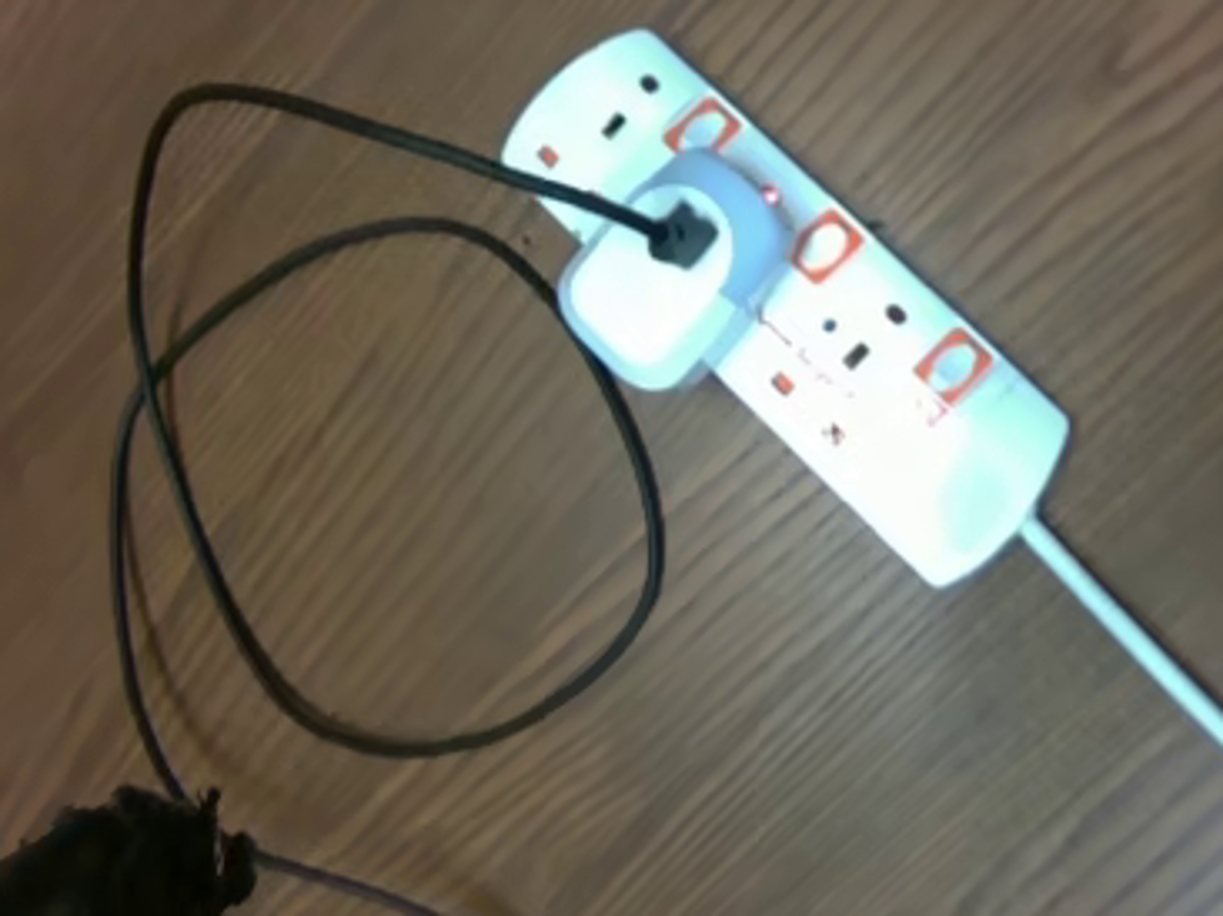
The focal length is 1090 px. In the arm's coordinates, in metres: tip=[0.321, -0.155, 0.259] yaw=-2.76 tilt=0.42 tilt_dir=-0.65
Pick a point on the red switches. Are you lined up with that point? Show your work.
Red switches: pixel (827, 242)
Where the gripper would land: (931, 519)
Gap right in the picture ≈ -0.034 m
Gap up in the picture ≈ 0.085 m
Picture right, in the arm's axes = (cos(yaw), sin(yaw)) = (cos(-2.76), sin(-2.76)) = (-0.928, -0.372)
Picture up, in the arm's axes = (-sin(yaw), cos(yaw)) = (0.372, -0.928)
Move = gap right · picture right + gap up · picture up = -0.034 · (-0.928, -0.372) + 0.085 · (0.372, -0.928) = (0.063, -0.066) m
Goal = tip + move = (0.321, -0.155) + (0.063, -0.066) = (0.384, -0.221) m
Distance to move = √(0.063² + (-0.066)²) = 0.091 m
Lined up (within 0.02 m)? 0.091 ≥ 0.02, so no
